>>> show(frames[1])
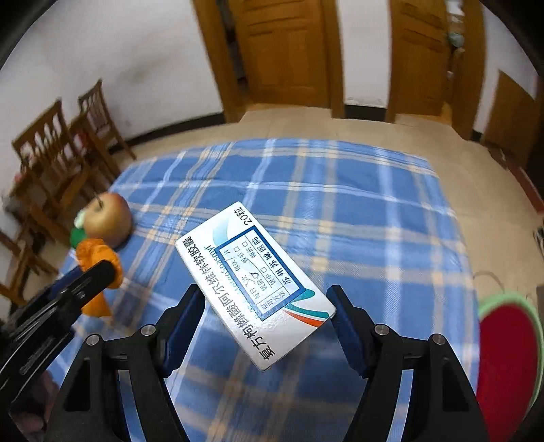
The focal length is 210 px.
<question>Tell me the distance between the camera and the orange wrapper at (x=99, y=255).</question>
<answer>That's 0.12 m.</answer>
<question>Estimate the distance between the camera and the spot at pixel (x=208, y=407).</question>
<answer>The depth is 0.11 m.</answer>
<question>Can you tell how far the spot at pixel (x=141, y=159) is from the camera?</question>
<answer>Its depth is about 1.63 m.</answer>
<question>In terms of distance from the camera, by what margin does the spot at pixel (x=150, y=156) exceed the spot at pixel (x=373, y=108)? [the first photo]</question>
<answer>The spot at pixel (x=150, y=156) is 0.34 m farther back.</answer>
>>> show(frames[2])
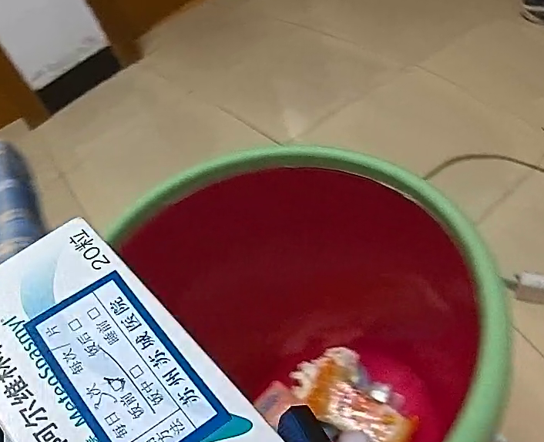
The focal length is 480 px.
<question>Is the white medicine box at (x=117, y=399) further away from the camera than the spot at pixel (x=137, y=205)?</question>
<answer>no</answer>
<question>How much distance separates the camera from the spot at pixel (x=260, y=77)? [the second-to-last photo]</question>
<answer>Somewhere near 1.57 m.</answer>
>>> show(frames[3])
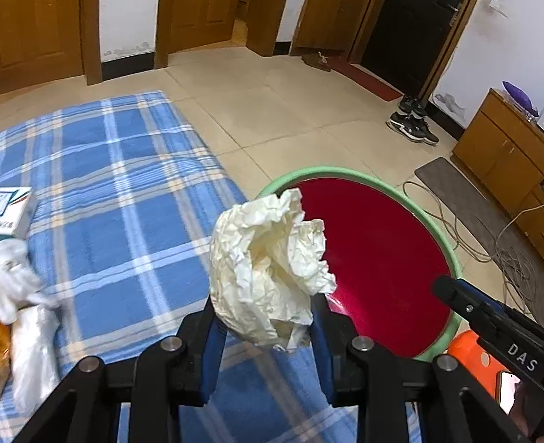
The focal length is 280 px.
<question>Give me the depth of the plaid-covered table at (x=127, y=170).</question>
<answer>0.24 m or so.</answer>
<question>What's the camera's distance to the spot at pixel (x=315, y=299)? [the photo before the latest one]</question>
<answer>Somewhere near 0.37 m.</answer>
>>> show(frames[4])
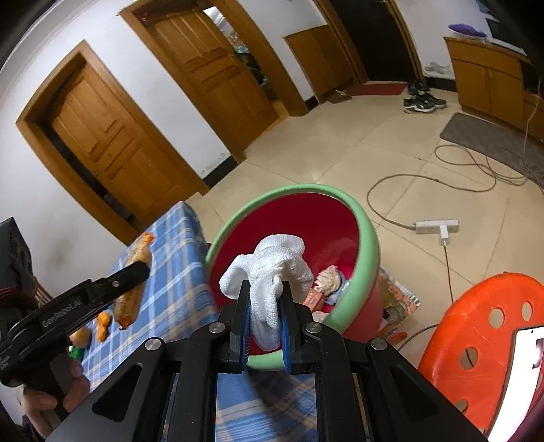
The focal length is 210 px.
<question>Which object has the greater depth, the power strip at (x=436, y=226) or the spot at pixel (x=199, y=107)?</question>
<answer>Farther: the spot at pixel (x=199, y=107)</answer>
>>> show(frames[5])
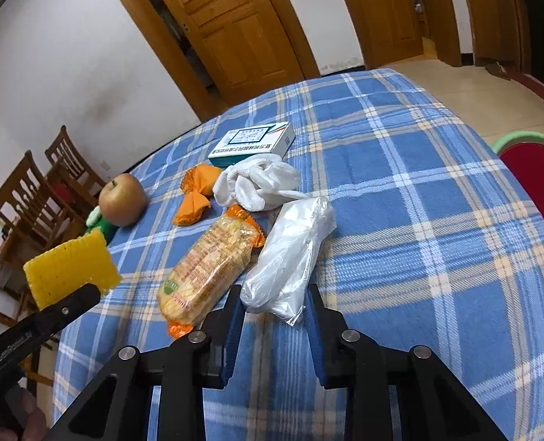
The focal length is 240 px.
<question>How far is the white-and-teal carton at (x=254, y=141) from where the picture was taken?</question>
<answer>The white-and-teal carton at (x=254, y=141) sits about 0.23 m away.</answer>
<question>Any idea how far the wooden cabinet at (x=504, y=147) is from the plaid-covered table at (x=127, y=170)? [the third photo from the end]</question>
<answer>About 1.85 m, straight-line.</answer>
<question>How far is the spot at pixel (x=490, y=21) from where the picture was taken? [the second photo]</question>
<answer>1.41 m from the camera.</answer>
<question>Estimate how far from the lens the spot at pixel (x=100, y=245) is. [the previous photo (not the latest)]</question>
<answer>1.56 m.</answer>
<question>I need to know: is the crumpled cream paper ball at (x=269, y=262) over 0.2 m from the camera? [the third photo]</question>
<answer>no</answer>
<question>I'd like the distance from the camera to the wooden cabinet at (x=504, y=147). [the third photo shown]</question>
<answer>I'd say 1.21 m.</answer>
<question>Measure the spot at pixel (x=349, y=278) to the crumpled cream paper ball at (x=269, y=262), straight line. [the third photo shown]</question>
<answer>The distance is about 0.40 m.</answer>
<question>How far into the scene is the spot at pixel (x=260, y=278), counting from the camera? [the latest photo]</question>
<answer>Its depth is about 0.11 m.</answer>
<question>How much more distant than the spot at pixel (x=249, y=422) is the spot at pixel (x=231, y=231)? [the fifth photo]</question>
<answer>My estimate is 0.07 m.</answer>
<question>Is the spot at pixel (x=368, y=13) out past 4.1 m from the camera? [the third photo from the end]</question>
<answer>no</answer>
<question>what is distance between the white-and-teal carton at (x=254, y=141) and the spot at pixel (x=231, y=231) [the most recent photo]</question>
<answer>Best guess: 0.11 m.</answer>
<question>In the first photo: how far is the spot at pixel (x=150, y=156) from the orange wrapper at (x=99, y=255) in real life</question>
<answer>Roughly 1.92 m in a straight line.</answer>
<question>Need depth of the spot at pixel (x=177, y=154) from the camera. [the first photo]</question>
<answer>Maybe 0.31 m.</answer>
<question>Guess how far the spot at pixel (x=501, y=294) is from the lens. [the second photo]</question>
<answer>Roughly 0.18 m from the viewpoint.</answer>
